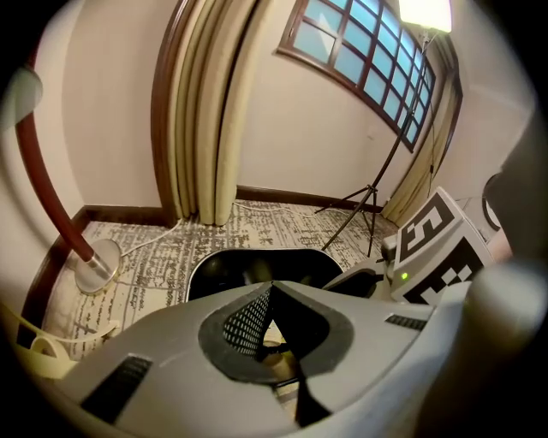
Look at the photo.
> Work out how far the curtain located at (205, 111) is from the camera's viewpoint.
I'd estimate 33.8 centimetres.
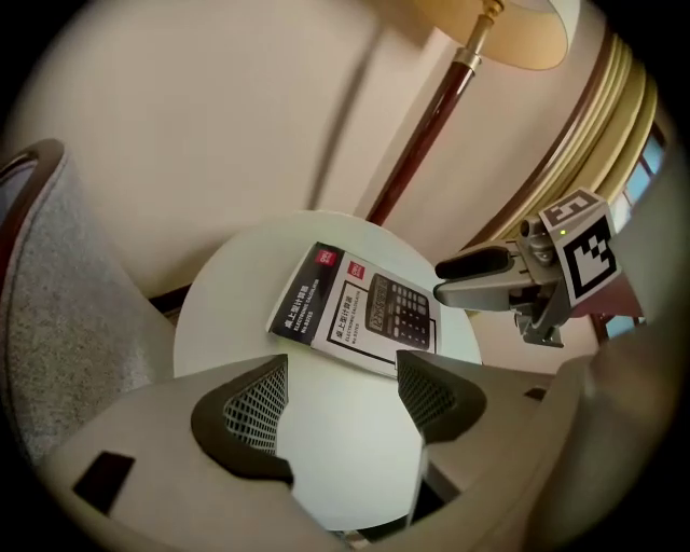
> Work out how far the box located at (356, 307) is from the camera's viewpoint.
I'd estimate 18.2 centimetres.
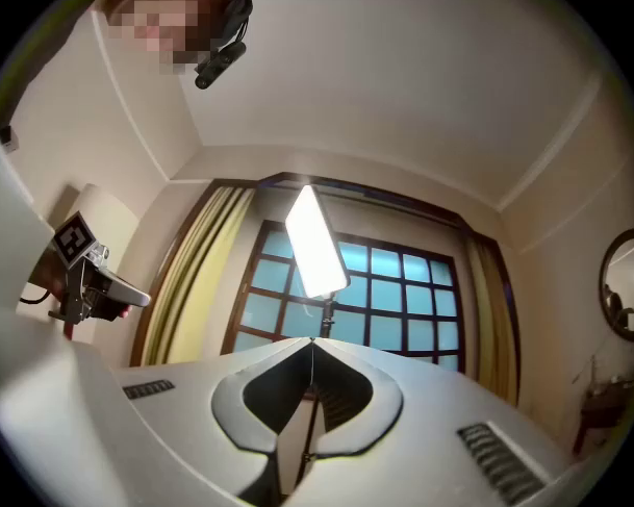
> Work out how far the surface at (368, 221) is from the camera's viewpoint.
I'd estimate 140.3 centimetres.
